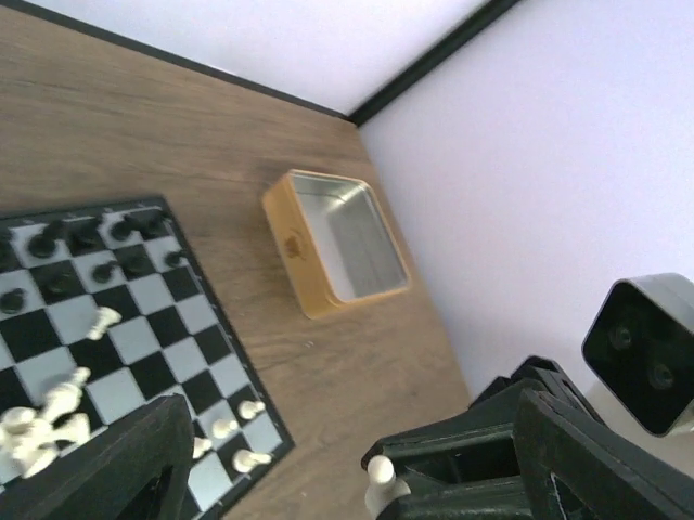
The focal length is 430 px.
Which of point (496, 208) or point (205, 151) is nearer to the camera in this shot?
point (205, 151)

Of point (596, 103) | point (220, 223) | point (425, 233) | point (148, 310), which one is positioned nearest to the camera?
point (148, 310)

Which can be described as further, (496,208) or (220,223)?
(496,208)

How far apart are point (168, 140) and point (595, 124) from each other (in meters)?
0.627

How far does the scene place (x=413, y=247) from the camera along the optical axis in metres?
0.858

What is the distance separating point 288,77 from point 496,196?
1.364 feet

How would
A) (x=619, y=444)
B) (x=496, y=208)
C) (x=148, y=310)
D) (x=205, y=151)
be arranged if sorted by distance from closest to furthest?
(x=619, y=444) < (x=148, y=310) < (x=205, y=151) < (x=496, y=208)

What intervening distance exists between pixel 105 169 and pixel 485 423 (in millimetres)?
410

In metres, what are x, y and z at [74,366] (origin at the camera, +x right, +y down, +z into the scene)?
(-0.200, 0.074, 0.303)

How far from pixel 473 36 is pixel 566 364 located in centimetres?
59.9

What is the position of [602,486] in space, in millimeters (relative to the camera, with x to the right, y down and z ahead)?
(38, 34, 63)

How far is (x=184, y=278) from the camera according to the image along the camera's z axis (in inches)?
15.84

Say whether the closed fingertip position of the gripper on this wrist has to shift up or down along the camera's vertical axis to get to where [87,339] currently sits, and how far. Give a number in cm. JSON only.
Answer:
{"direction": "down", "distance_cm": 2.2}

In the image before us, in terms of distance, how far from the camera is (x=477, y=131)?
77.3 cm

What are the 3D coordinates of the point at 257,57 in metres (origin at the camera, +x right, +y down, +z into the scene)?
(-0.143, -0.314, 0.643)

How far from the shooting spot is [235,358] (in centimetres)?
40.7

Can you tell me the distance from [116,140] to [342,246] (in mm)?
332

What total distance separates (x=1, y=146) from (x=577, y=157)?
0.739 meters

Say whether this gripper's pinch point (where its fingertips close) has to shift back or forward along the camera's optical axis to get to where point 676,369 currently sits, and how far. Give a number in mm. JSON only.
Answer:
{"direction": "forward", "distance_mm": 42}

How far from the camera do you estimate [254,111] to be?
2.060 ft

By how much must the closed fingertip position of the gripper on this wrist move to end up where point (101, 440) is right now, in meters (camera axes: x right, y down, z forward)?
(-0.043, -0.005, -0.024)

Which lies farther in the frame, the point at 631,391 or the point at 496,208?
the point at 496,208

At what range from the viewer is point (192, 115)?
0.526 meters

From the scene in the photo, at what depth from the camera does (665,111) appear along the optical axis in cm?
61.2

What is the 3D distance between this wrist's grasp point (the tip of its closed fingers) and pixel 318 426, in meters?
0.401

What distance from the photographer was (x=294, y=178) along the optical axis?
0.556 metres

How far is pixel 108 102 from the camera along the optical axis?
0.442 meters
